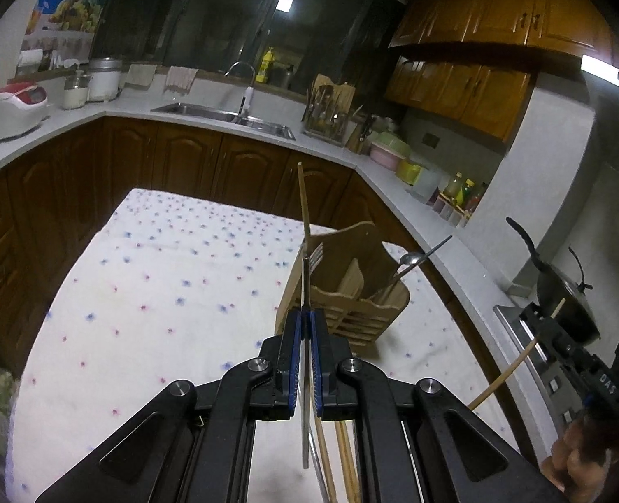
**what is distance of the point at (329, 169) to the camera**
About 1.32 m

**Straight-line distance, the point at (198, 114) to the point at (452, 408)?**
About 1.64 m

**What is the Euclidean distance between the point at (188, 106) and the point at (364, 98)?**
About 1.30 m

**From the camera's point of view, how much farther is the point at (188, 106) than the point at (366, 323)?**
About 1.00 m

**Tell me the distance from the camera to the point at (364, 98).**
About 1.70 m

